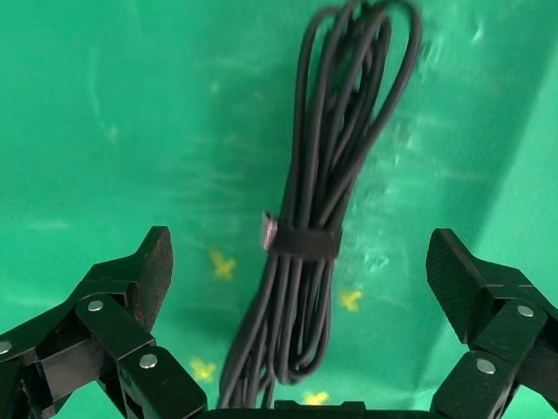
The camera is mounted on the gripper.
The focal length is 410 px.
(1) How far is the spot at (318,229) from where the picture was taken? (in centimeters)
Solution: 16.3
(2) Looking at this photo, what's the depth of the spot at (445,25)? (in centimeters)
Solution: 16.5
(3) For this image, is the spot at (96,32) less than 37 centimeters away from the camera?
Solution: Yep.
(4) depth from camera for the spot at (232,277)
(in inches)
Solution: 7.8
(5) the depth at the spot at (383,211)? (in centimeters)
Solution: 18.6
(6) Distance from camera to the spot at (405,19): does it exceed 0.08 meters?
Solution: Yep.
